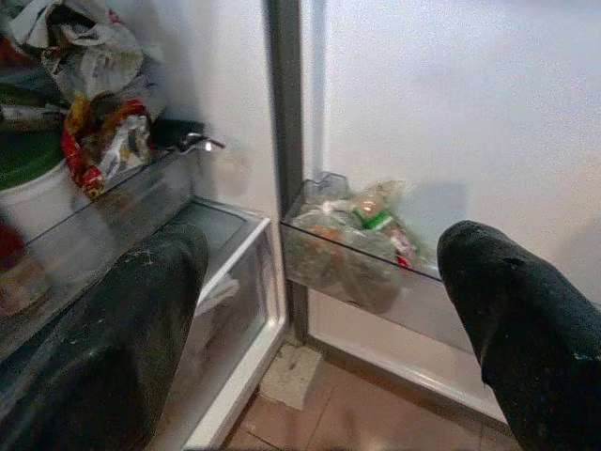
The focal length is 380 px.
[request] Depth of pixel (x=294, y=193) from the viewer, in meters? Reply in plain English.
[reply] Depth: 0.521 metres.
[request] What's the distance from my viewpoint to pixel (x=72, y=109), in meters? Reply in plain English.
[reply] Roughly 0.424 metres from the viewpoint.
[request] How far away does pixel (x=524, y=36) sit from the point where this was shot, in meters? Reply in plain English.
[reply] Somewhere near 0.309 metres.
